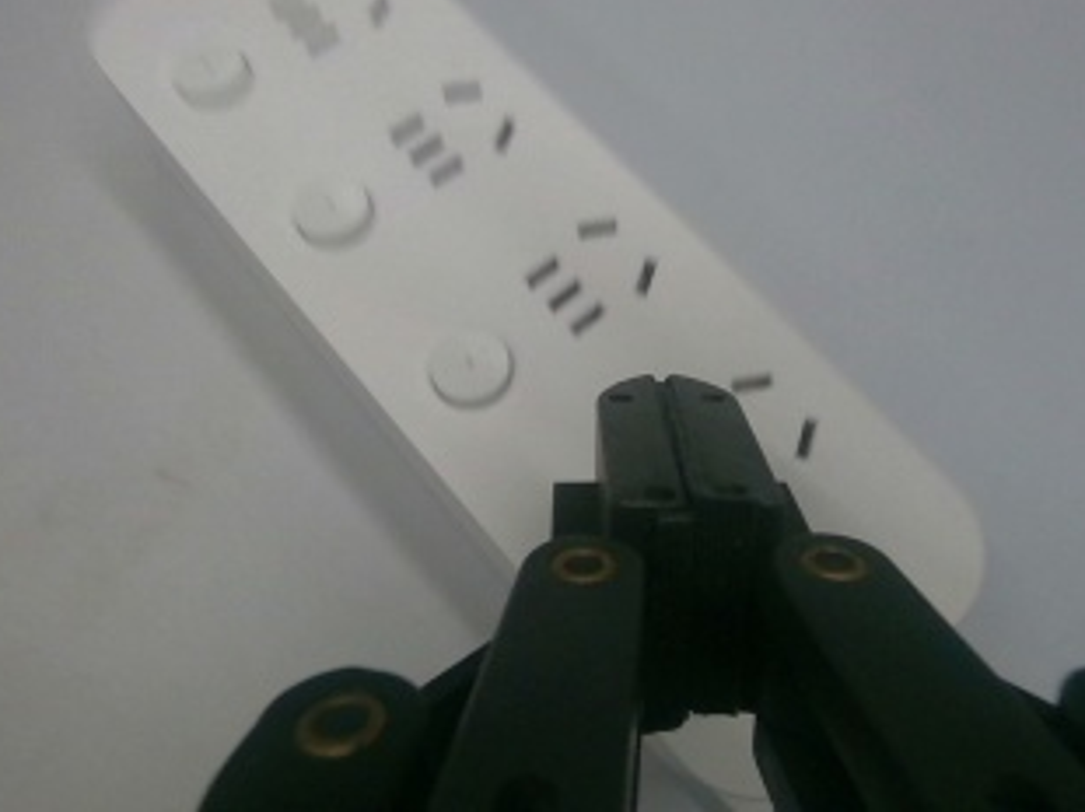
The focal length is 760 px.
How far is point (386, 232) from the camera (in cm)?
14.5
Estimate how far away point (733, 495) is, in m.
0.074
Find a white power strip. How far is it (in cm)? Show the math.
Location: (488, 267)
Endpoints: (407, 439), (649, 191)
Size in pixels = √((649 − 407)² + (439 − 191)²) = 347 px
Actual size ≈ 6.7 cm
Depth = focal length × actual size ÷ size in pixels = 760 × 6.7 ÷ 347 = 14.7 cm
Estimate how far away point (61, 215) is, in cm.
17.6
